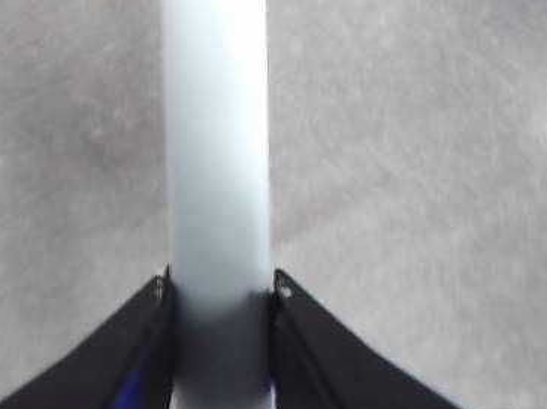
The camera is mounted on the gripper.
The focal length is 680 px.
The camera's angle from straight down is 19°.
